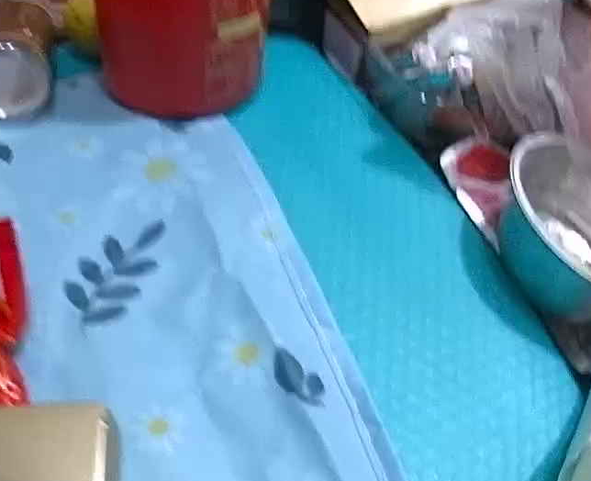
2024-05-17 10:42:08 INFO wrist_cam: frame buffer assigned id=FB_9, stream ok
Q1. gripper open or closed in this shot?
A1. can't tell, no clear gripper visible

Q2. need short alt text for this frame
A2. Cluttered tabletop with assorted household items

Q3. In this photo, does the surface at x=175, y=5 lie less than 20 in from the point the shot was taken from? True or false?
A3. True

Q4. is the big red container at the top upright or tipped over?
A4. The red container is standing upright.

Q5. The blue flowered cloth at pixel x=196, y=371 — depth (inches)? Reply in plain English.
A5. Measured from the camera, the blue flowered cloth at pixel x=196, y=371 is 8.9 in away.

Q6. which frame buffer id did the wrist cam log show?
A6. The log shows frame buffer id FB_9.

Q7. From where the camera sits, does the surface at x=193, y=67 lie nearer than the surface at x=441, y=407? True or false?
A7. False

